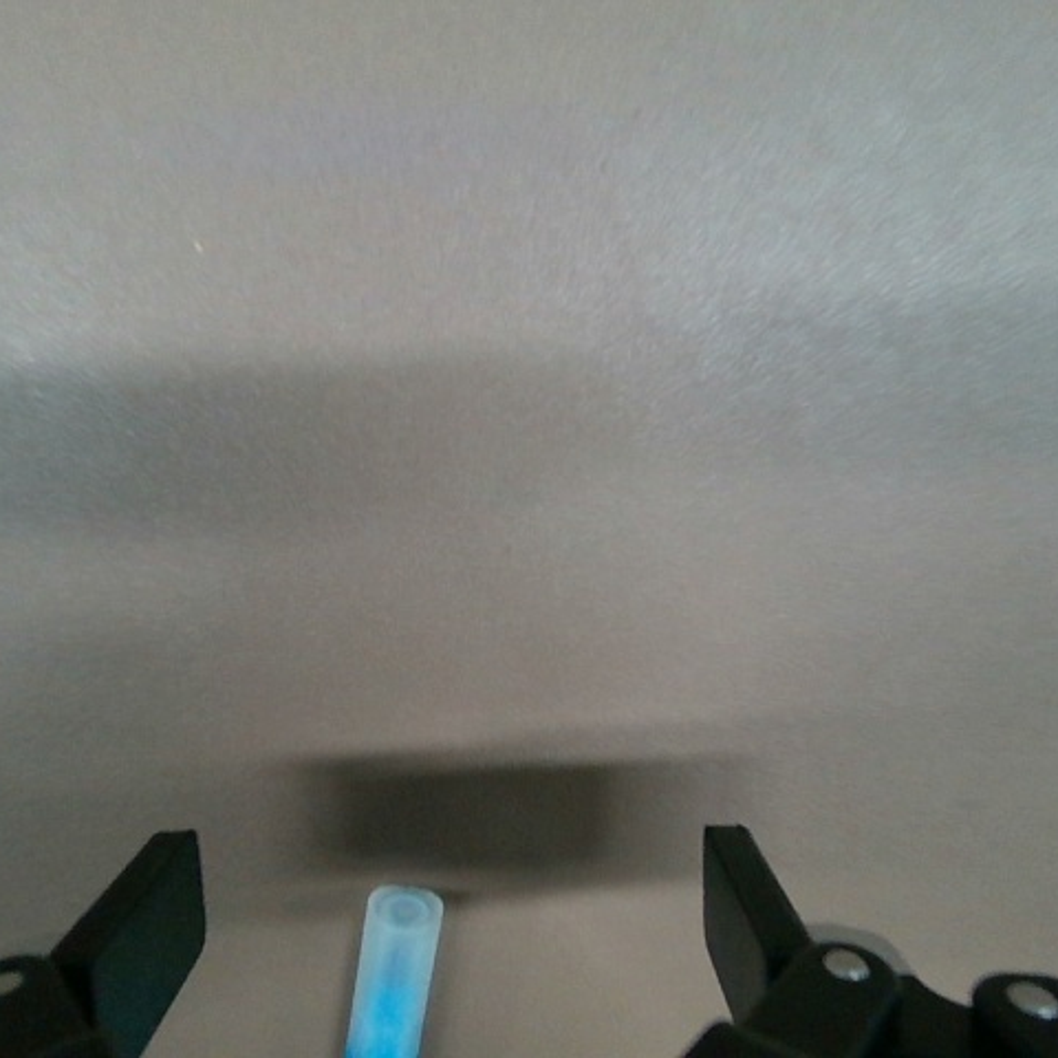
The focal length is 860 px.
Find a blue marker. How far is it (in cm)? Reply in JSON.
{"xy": [395, 959], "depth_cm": 17.4}
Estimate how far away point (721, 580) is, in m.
0.165
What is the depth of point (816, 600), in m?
0.166
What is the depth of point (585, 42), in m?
0.145
